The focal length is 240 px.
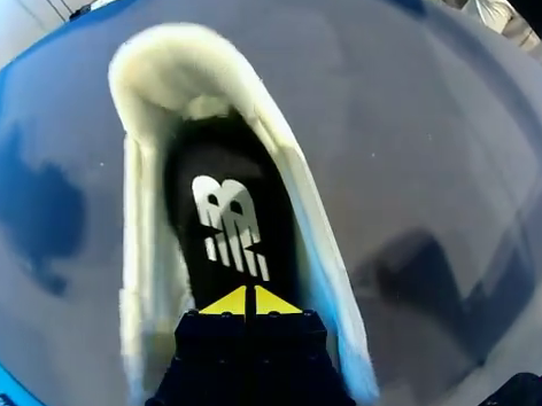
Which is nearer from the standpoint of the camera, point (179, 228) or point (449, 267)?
point (179, 228)

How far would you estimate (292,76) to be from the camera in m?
0.18

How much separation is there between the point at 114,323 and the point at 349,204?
0.687 feet

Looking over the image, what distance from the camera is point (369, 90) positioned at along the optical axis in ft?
0.60

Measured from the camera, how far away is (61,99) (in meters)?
0.20

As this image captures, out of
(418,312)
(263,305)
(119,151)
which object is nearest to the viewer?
(263,305)

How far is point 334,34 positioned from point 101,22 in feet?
1.10

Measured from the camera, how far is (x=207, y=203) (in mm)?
121

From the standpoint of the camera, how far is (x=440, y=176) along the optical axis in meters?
0.17

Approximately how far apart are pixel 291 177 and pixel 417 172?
13.9 centimetres

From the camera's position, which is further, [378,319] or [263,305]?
[378,319]

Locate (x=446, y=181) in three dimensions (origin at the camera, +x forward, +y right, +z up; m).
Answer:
(0.166, 0.149, 0.016)

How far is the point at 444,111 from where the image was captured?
178 mm

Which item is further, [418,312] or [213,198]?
[418,312]

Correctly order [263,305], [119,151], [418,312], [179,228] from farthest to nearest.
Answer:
[119,151], [418,312], [179,228], [263,305]

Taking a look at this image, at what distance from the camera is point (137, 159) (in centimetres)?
8.2

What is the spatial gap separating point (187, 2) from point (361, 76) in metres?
0.23

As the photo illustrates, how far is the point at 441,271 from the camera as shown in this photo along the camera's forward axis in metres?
0.15

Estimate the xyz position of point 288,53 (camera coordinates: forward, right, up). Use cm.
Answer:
(19.0, 1.9, 13.5)

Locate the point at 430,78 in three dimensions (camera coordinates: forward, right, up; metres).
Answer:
(0.185, 0.166, 0.124)

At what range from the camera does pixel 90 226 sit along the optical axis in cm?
16.7

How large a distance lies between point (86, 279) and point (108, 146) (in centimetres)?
12.2

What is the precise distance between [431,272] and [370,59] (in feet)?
0.64
